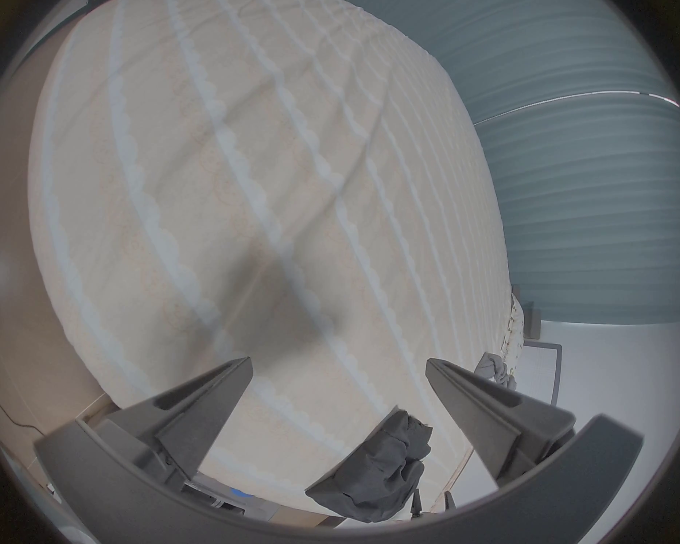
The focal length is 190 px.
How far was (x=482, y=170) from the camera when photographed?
26.77 inches

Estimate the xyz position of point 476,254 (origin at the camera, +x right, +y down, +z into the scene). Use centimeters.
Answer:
(39.0, -4.9, 47.0)

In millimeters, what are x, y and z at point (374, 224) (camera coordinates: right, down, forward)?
(40, -55, 215)

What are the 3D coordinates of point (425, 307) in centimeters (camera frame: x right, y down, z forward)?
(13.6, 5.6, 28.3)

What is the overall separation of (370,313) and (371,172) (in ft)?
0.548

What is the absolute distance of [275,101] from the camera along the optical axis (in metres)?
0.138

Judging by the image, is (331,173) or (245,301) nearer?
(245,301)

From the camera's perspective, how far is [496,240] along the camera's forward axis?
0.719 metres

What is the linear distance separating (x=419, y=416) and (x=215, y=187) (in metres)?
0.457

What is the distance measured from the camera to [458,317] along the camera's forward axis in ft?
1.237

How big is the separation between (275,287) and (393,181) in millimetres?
205

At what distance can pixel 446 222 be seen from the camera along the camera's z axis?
0.337 metres

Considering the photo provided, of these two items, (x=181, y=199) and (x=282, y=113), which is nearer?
(x=181, y=199)

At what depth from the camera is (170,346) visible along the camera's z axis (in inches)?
3.86

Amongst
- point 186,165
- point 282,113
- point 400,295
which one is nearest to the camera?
point 186,165

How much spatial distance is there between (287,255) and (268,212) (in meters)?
0.039

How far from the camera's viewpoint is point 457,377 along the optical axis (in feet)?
0.210

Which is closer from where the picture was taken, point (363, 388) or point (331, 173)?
point (331, 173)

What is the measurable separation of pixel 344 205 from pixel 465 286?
14.82 inches

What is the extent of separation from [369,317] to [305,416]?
0.412 feet

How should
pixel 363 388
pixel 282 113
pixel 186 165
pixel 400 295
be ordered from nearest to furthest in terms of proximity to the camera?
1. pixel 186 165
2. pixel 282 113
3. pixel 363 388
4. pixel 400 295

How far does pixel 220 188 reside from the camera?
0.121m

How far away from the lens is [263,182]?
0.460ft
